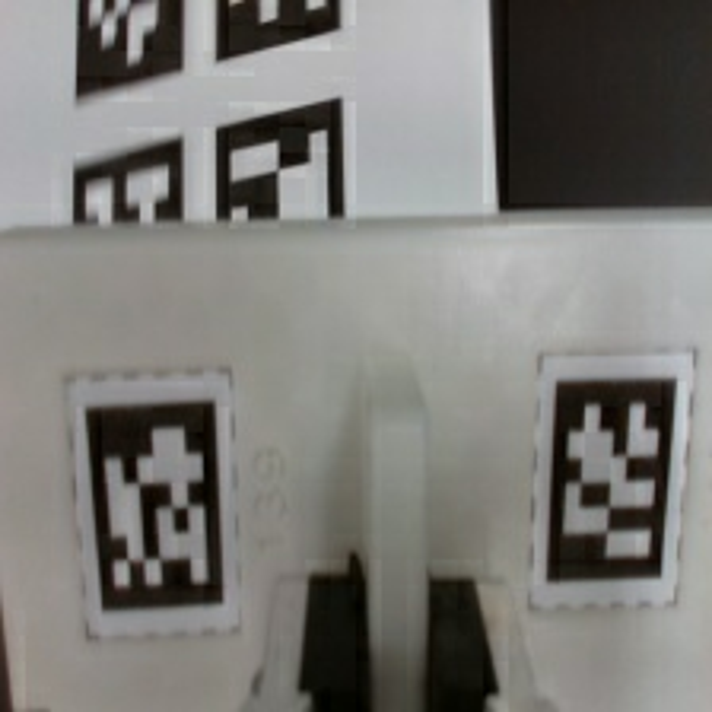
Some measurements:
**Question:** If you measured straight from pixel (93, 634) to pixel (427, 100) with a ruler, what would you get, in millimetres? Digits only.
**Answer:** 132

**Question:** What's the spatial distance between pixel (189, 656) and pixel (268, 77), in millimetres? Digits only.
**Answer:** 117

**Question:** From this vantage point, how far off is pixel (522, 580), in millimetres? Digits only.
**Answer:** 112

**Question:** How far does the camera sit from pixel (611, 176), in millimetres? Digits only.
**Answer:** 160

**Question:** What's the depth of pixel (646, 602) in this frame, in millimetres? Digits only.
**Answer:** 114

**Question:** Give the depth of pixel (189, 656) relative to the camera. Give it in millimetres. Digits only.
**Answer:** 115

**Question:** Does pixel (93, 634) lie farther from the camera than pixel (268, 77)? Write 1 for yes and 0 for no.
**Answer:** 0

